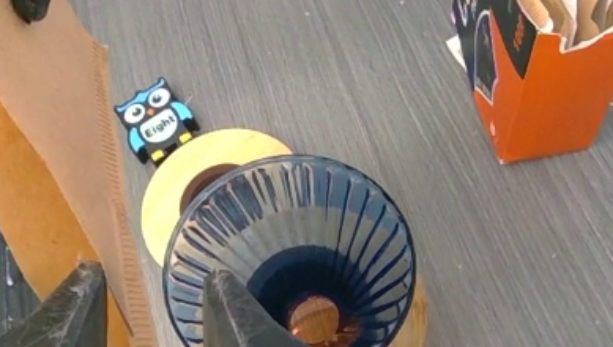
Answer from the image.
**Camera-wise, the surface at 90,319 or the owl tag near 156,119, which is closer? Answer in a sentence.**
The nearer to the camera, of the surface at 90,319 and the owl tag near 156,119, is the surface at 90,319.

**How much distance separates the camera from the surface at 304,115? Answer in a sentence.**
The surface at 304,115 is at a depth of 52.4 centimetres.

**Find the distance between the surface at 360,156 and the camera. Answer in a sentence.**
The surface at 360,156 lies at roughly 50.0 centimetres from the camera.

